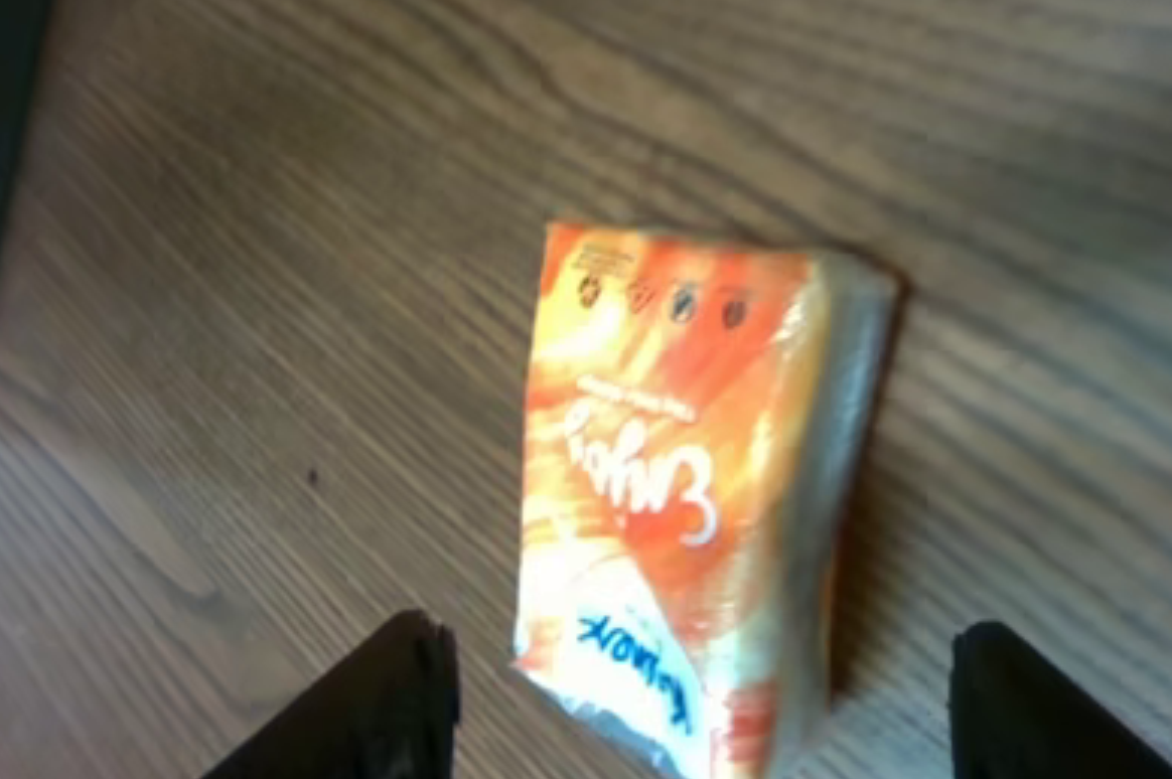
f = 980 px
Q: Figure out the length of the snack bag at (705,342).
A: 2.9 in.
